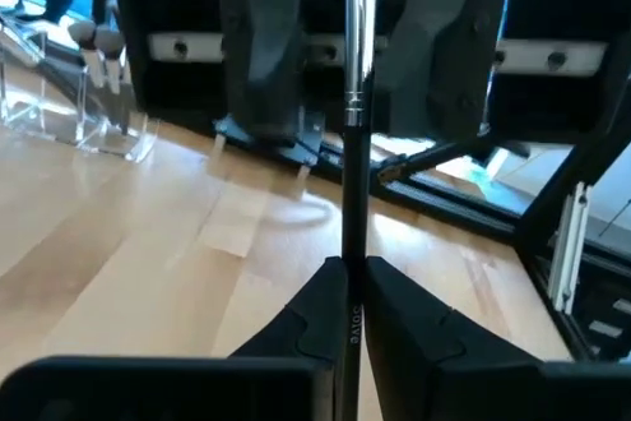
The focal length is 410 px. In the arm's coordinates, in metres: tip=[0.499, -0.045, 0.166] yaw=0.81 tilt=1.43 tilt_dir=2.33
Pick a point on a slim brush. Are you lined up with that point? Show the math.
Slim brush: pixel (351, 161)
Where the gripper would land, going straight down: (345, 275)
Error right in the image ≈ -0.011 m
Error up in the image ≈ 0.002 m
Image right, in the arm's axes = (cos(yaw), sin(yaw)) = (cos(0.81), sin(0.81)) = (0.689, 0.724)
Image up, in the arm's axes = (-sin(yaw), cos(yaw)) = (-0.724, 0.689)
Move = error right * image right + error up * image up = -0.011 * (0.689, 0.724) + 0.002 * (-0.724, 0.689) = (-0.009, -0.007) m
Target = tip + move = (0.499, -0.045) + (-0.009, -0.007) = (0.490, -0.052) m
Length of the move = sqrt((-0.009)^2 + (-0.007)^2) = 0.011 m
Lined up (within 0.02 m)? 0.011 < 0.02, so yes
